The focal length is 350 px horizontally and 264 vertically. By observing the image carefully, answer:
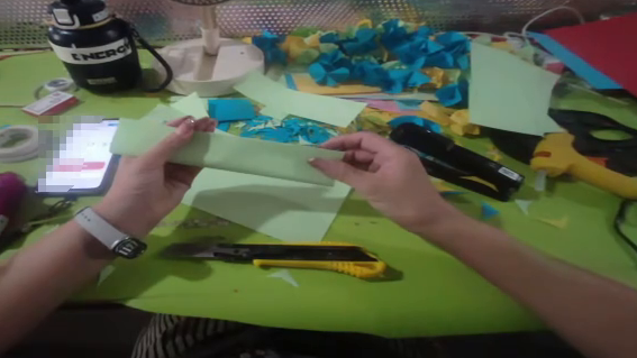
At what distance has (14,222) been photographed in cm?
31.2

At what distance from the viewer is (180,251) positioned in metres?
0.324

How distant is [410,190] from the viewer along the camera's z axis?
29.7 centimetres

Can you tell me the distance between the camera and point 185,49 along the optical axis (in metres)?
0.557

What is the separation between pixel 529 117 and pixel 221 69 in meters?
0.434

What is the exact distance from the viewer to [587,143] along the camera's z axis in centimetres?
51.9

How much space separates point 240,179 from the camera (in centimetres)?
40.3

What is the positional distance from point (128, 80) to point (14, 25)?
0.402m

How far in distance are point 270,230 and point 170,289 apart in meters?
0.115

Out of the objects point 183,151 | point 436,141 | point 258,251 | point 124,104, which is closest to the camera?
point 183,151

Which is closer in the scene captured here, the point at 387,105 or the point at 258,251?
the point at 258,251

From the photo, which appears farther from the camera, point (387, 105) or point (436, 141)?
point (387, 105)

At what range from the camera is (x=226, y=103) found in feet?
1.578

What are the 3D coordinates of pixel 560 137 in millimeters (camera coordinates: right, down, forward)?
(283, -69, 484)

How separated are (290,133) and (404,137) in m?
0.140

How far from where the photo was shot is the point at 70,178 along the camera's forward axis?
0.346 m

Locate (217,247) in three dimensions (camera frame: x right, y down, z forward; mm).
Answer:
(-94, 85, 323)

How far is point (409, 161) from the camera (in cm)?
30.0

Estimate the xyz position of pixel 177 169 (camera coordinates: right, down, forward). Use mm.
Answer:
(-132, -11, 310)

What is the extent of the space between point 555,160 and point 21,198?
597mm

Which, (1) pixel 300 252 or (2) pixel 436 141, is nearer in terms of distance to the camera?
(1) pixel 300 252

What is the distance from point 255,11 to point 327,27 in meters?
0.186

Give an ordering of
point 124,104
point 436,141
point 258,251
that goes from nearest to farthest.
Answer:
point 258,251
point 436,141
point 124,104
